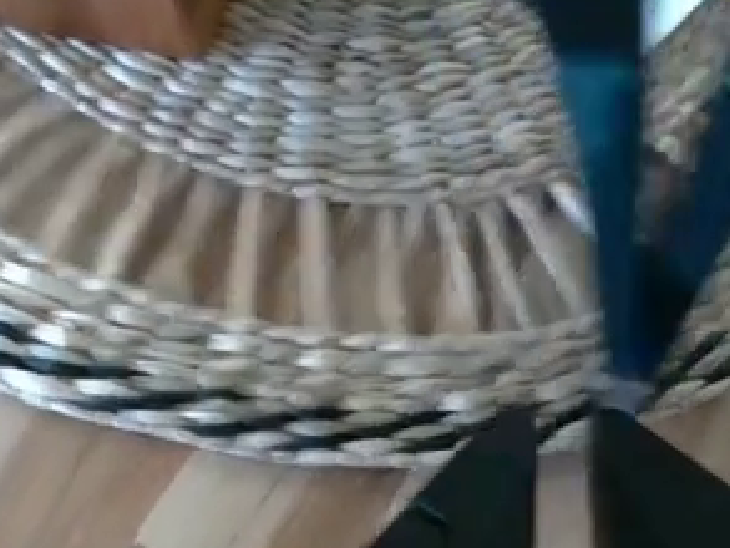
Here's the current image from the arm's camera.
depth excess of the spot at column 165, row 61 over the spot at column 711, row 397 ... 1.5 inches
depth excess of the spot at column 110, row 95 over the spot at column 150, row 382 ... 1.3 inches
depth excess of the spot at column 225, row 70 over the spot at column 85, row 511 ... 1.7 inches
